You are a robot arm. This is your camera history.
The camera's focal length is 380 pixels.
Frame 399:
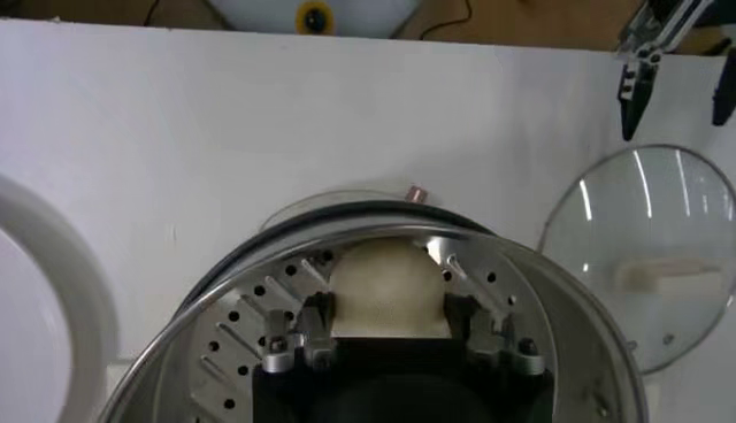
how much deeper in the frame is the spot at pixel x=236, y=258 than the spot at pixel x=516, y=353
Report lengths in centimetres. roughly 3.4 cm
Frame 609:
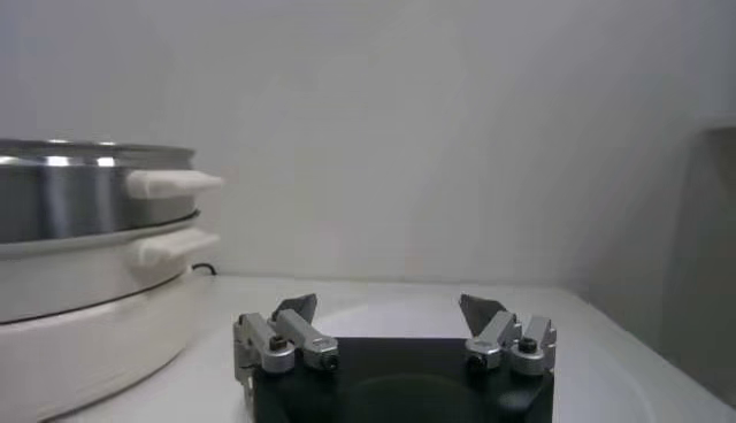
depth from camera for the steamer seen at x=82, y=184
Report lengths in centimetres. roughly 29.3 cm
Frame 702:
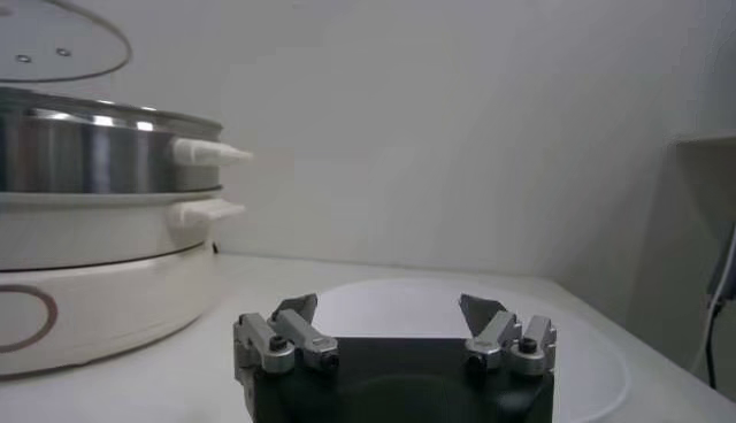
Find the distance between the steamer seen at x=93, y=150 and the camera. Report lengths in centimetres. roughly 29.5 cm
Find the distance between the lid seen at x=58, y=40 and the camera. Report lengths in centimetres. roughly 68.1 cm
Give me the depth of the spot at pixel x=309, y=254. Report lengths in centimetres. roughly 72.7 cm
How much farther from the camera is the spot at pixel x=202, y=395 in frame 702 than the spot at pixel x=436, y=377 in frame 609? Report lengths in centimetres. 16.0 cm
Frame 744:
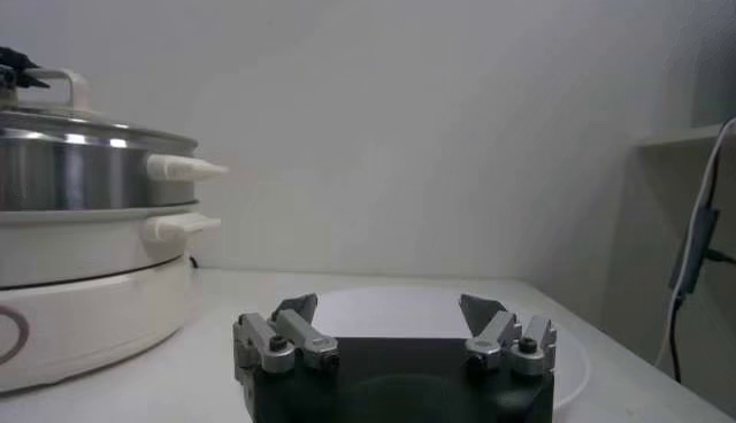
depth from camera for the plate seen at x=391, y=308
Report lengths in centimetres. roughly 50.6 cm
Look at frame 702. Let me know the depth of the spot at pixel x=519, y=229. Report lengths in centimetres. roughly 72.5 cm
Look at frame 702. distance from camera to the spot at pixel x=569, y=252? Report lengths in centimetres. roughly 73.3 cm
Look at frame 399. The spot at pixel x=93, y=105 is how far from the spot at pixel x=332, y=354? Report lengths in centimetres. roughly 33.2 cm
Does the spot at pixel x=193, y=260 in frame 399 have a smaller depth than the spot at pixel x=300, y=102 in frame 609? yes
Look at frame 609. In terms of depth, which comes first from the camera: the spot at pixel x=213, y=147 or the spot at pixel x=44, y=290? the spot at pixel x=44, y=290
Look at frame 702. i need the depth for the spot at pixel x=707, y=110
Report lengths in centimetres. roughly 69.4 cm
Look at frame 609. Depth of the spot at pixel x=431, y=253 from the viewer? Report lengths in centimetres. roughly 68.0 cm
